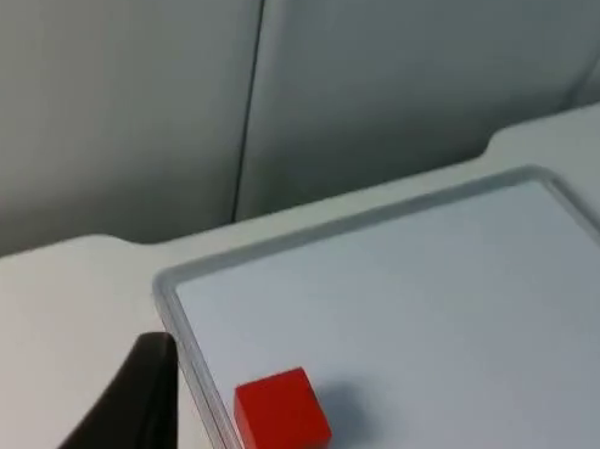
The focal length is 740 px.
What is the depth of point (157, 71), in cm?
58.3
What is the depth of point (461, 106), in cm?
75.3
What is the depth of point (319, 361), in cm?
56.9
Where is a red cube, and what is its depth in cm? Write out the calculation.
Location: (282, 414)
Endpoints: (238, 429), (319, 405)
Apparent size = √((319 - 238)² + (429 - 405)²) = 84 px
Actual size ≈ 5.8 cm
Distance from the camera = focal length · actual size / apparent size = 740 · 5.8 / 84 = 51.1 cm
